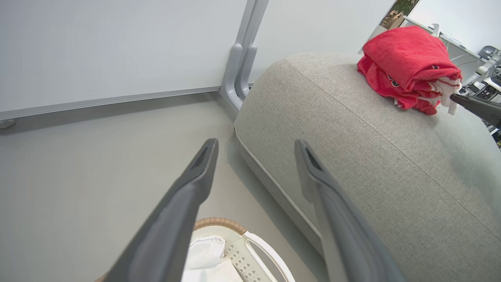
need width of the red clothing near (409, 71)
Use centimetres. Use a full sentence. In reality, the red clothing near (409, 71) is 14.4 cm wide.
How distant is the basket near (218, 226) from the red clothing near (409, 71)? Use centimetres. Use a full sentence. The Euclidean distance from the red clothing near (409, 71) to the basket near (218, 226) measures 36.7 cm.
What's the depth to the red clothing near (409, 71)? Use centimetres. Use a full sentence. The red clothing near (409, 71) is at a depth of 27.8 cm.
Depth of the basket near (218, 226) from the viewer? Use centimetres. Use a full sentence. The basket near (218, 226) sits 28.3 cm from the camera.
